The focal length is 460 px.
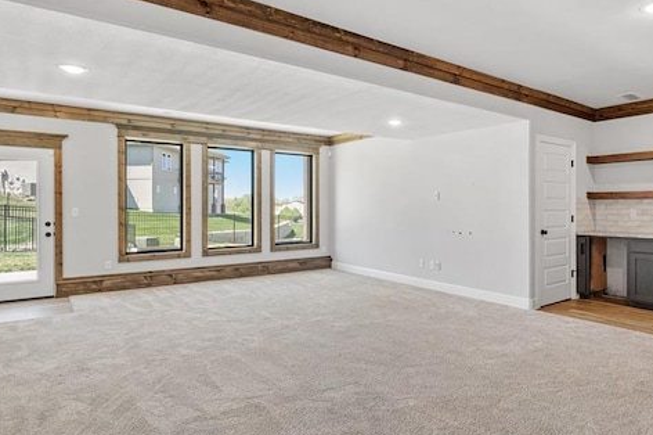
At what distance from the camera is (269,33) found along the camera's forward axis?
10.6 ft

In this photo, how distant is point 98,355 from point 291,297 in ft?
9.03

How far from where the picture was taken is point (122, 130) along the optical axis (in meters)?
7.20

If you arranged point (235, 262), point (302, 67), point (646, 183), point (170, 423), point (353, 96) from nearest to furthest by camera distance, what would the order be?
point (170, 423) < point (302, 67) < point (353, 96) < point (646, 183) < point (235, 262)

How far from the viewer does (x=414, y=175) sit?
24.0ft

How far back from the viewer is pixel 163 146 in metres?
7.75

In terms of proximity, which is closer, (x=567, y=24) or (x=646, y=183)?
(x=567, y=24)

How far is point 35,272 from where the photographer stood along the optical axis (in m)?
6.68

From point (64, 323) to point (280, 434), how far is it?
3.62 m

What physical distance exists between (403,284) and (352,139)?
296 centimetres

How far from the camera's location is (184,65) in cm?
383

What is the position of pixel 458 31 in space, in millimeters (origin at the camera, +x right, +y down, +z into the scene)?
(1026, -1444, 3477)

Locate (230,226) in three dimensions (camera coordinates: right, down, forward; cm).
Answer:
(-168, 15, 839)

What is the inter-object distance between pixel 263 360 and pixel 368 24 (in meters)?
2.78

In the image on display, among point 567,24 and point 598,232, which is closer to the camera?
point 567,24

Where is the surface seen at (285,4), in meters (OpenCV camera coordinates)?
(-0.27, -1.44, 3.14)

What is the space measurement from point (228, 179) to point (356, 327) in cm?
446

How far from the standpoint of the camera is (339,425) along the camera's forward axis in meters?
2.73

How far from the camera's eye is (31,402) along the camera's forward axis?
3192 mm

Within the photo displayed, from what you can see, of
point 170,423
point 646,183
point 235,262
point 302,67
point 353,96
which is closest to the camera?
point 170,423

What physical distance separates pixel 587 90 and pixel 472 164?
5.52 ft

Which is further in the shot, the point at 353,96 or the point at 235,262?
the point at 235,262

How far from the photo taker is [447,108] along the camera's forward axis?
496cm
